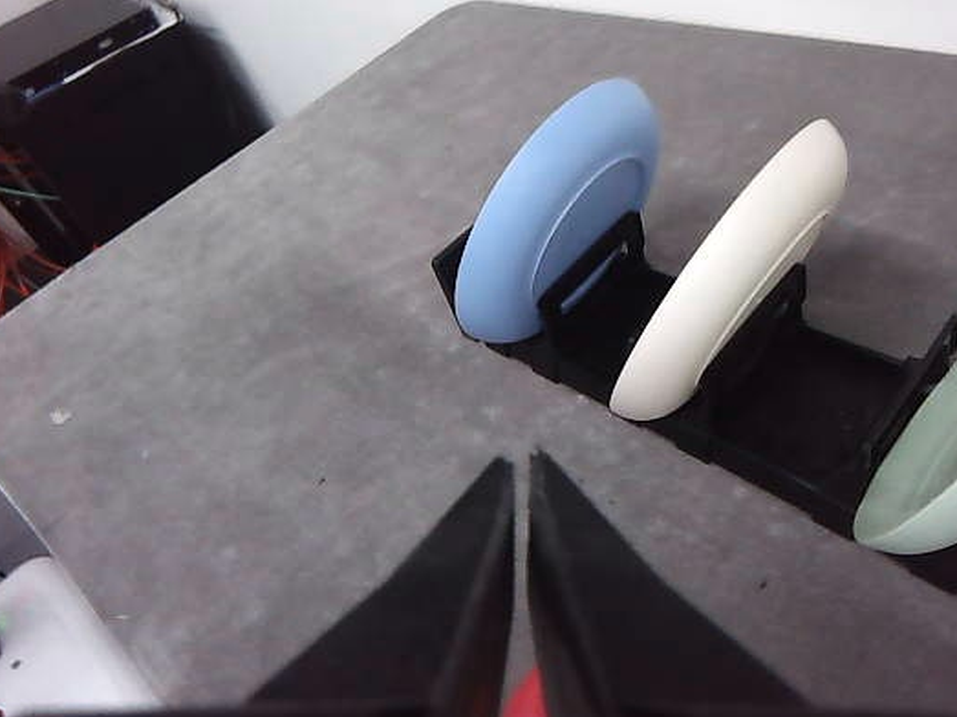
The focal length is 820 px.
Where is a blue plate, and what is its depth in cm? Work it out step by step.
Pixel: (582, 171)
Opposite edges: (460, 322), (647, 99)
Apparent size = √((647 - 460)² + (322 - 99)²) = 291 px
Physical size ≈ 18.5 cm
Depth = focal length · physical size / apparent size = 820 · 18.5 / 291 = 52.1 cm
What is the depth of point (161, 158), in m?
1.831
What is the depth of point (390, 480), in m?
0.559
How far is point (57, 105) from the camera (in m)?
1.643
